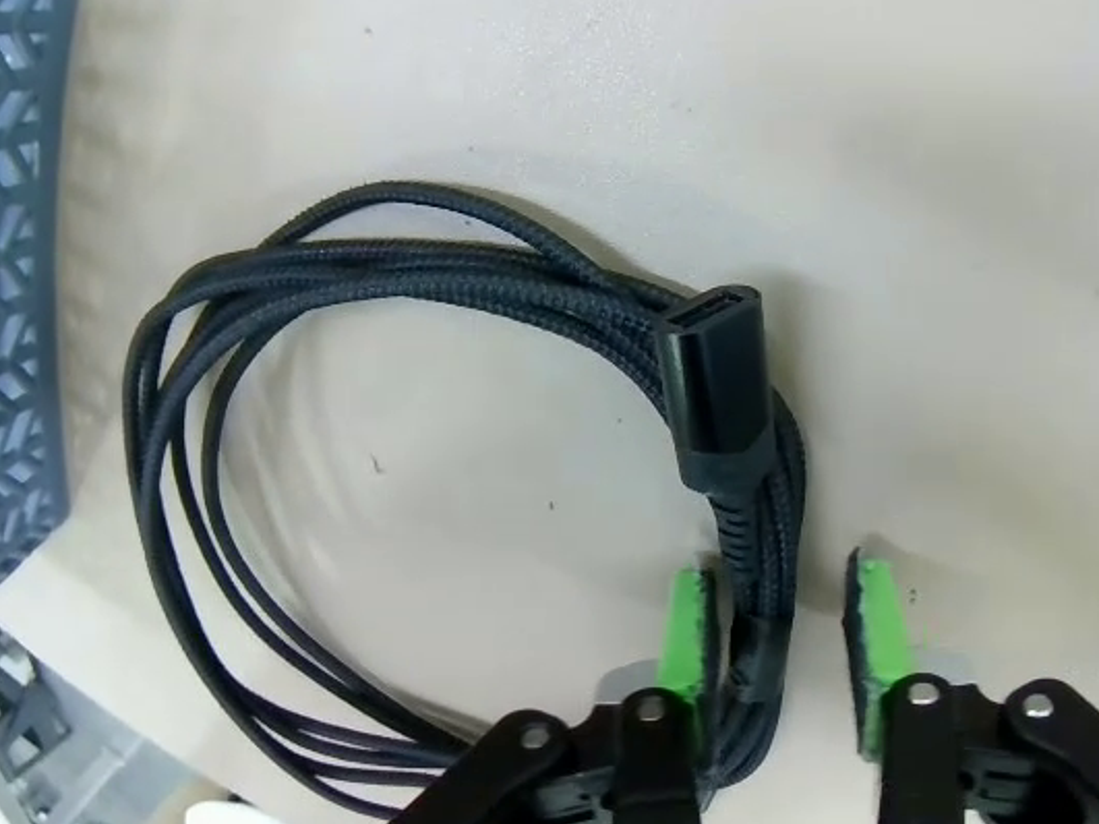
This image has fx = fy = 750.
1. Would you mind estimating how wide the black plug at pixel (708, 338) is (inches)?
0.7 in
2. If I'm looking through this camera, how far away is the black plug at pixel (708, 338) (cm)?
11.8 cm
